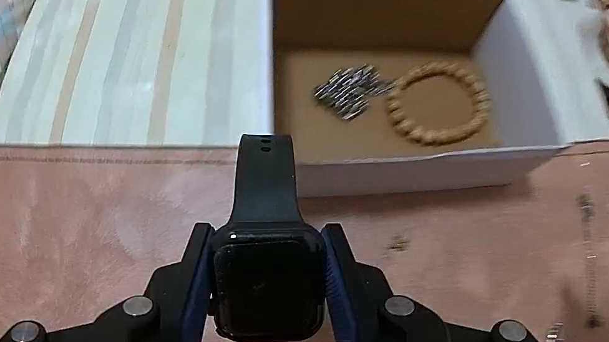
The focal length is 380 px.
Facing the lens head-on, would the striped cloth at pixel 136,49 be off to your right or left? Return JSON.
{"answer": "right"}
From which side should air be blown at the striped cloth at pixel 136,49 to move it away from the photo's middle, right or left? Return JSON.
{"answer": "right"}
